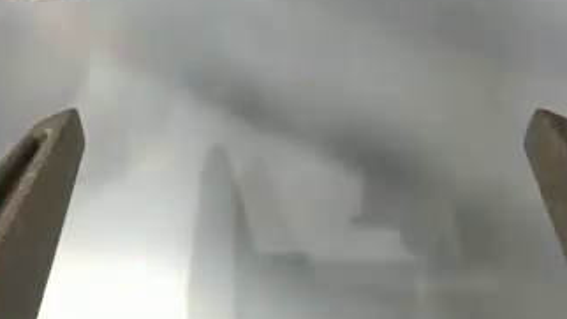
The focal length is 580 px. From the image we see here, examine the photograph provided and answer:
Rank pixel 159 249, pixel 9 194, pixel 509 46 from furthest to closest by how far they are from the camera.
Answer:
1. pixel 509 46
2. pixel 159 249
3. pixel 9 194

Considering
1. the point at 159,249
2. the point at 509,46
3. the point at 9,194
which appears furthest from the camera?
the point at 509,46

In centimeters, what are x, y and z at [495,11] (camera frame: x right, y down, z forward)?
(8.9, -6.2, 24.6)

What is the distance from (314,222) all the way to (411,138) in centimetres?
5.1

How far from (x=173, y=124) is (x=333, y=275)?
0.265ft

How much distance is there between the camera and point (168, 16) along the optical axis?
0.764ft

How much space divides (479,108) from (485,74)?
0.015 m

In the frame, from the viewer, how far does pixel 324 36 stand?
235mm

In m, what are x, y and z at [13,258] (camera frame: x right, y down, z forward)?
(-0.042, 0.015, 0.087)

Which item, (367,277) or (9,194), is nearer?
(9,194)

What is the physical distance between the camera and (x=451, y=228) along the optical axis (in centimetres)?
21.1

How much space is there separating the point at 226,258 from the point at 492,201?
0.099 meters

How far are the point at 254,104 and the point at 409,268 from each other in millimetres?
83

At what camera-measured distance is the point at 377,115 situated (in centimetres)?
22.4

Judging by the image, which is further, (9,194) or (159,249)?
(159,249)

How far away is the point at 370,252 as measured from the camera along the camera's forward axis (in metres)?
0.205

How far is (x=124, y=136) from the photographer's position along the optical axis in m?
0.213

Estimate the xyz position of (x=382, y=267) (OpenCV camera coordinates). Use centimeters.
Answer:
(3.4, 3.7, 20.4)

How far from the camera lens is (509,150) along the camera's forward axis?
0.735ft

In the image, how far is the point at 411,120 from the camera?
0.225m

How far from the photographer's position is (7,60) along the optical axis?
221 millimetres

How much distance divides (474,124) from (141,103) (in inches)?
5.05

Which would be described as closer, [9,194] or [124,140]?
[9,194]
